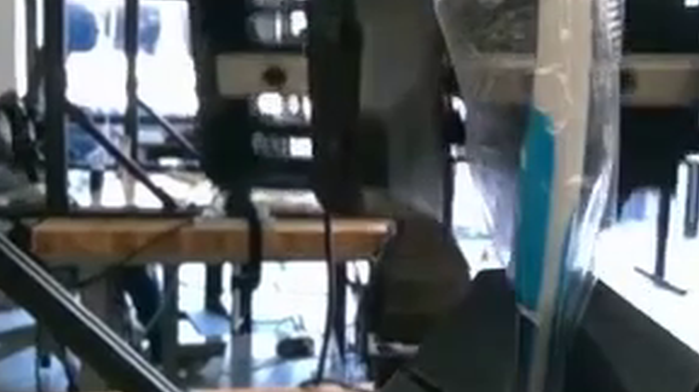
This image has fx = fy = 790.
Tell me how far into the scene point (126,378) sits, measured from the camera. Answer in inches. About 22.0 inches.
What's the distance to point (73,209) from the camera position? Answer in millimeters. About 1659 millimeters.
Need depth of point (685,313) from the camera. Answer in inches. About 137.8 inches.
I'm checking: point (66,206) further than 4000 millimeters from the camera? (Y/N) N
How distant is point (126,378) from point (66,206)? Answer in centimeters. The distance is about 117.7 centimeters.
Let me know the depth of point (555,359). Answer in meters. 0.090 meters.
